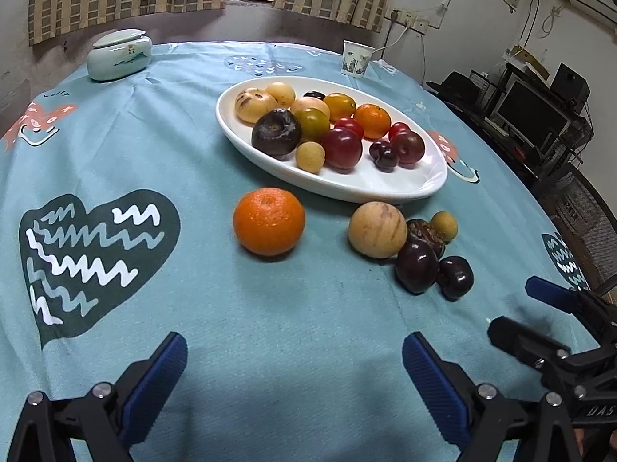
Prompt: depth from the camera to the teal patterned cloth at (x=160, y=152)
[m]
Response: roughly 0.225 m

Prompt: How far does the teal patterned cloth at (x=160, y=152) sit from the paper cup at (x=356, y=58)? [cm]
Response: roughly 49.5 cm

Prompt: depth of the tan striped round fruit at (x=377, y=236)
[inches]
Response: roughly 6.8 in

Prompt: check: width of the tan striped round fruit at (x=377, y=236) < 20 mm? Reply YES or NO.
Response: NO

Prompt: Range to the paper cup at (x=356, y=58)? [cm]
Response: roughly 47.4 cm

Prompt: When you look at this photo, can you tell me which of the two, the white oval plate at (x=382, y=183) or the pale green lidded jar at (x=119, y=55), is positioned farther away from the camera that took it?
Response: the pale green lidded jar

